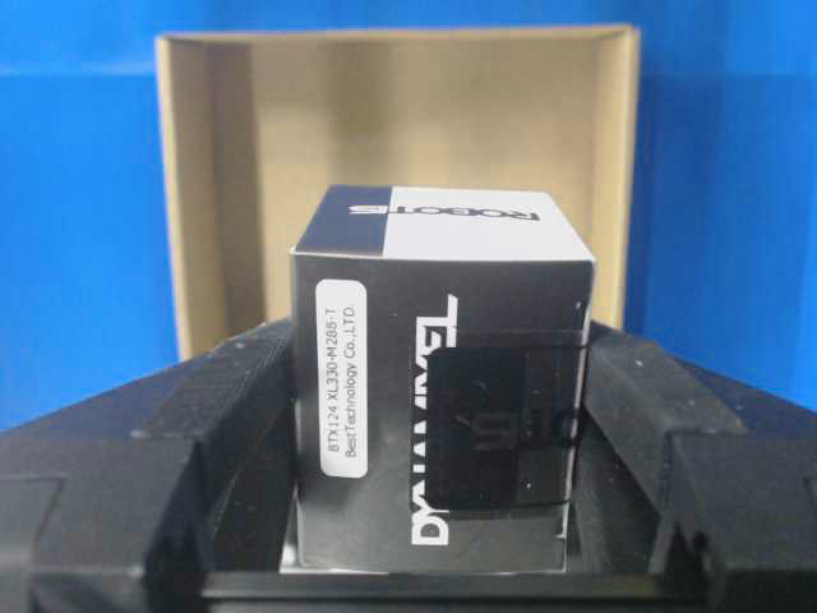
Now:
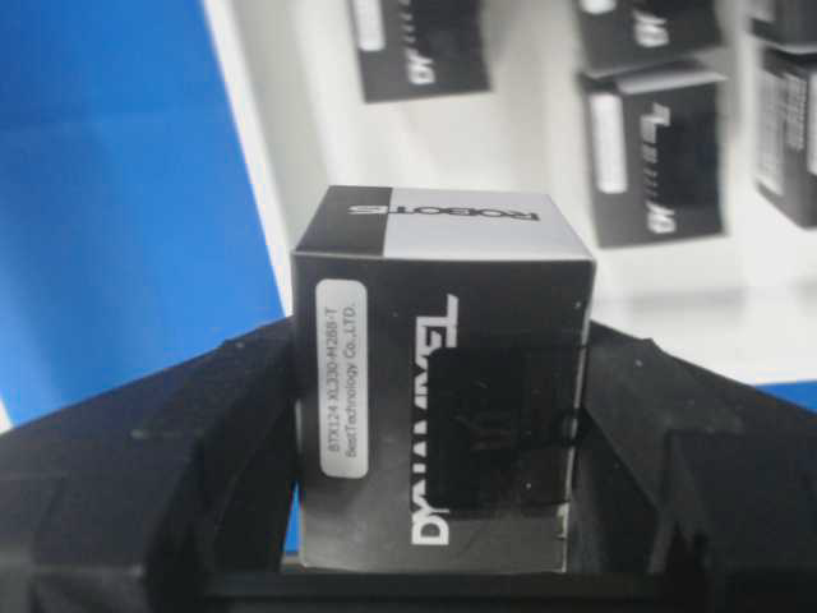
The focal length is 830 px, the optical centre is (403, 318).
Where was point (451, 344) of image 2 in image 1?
moved
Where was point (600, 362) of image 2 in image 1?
on the gripper
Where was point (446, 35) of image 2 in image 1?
hidden
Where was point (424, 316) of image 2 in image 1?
moved
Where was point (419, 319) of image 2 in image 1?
moved
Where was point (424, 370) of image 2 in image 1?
moved
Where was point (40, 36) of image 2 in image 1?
hidden
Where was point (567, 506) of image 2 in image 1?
moved
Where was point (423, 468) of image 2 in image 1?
moved
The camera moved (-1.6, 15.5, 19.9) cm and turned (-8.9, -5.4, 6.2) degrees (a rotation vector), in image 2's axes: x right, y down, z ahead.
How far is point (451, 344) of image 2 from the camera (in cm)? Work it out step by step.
In image 1: it moved, so can't triangulate
Depth by eye: about 12.4 cm
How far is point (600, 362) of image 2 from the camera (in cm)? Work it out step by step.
In image 1: it moves with the camera, so can't triangulate
Depth by eye: about 12.6 cm
